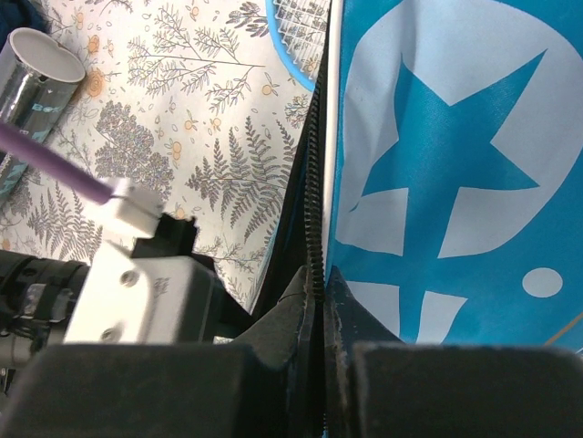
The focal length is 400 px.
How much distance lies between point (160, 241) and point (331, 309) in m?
0.074

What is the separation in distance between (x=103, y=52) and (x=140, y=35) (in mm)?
58

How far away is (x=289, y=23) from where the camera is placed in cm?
29.7

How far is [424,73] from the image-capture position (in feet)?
0.580

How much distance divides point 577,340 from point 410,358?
23.8cm

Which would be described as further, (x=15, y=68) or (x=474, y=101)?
(x=15, y=68)

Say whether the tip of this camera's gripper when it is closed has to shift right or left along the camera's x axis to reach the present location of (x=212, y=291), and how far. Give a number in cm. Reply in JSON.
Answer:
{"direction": "left", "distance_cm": 4.0}

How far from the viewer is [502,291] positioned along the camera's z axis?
21.3cm

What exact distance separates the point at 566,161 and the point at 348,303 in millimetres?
154

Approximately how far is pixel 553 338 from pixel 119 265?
0.742 ft

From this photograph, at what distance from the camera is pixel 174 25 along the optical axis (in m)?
0.362

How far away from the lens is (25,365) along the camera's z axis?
0.193 m

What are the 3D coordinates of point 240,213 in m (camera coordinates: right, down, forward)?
(-0.042, -0.004, 0.333)

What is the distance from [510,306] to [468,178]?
0.265 ft

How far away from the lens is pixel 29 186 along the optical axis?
511mm

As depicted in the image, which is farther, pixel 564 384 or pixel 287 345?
pixel 287 345

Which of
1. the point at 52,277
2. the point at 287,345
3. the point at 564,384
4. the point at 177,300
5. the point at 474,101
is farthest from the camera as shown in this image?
the point at 52,277

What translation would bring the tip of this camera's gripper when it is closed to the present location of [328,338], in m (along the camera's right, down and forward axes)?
(-0.004, 0.004, -0.068)

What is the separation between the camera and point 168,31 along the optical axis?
366 mm

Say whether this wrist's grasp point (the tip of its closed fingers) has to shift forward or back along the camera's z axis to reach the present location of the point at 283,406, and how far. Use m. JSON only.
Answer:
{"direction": "back", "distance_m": 0.095}

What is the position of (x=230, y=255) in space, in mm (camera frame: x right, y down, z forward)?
(-51, 31, 341)

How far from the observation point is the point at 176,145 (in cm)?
36.9

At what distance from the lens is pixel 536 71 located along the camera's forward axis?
0.564 ft

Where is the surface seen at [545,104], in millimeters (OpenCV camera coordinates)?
(119, -54, 176)

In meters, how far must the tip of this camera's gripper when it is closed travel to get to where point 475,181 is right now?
0.102

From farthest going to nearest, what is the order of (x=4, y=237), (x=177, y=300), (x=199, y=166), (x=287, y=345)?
(x=4, y=237) > (x=199, y=166) > (x=177, y=300) > (x=287, y=345)

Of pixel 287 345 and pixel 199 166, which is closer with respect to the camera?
pixel 287 345
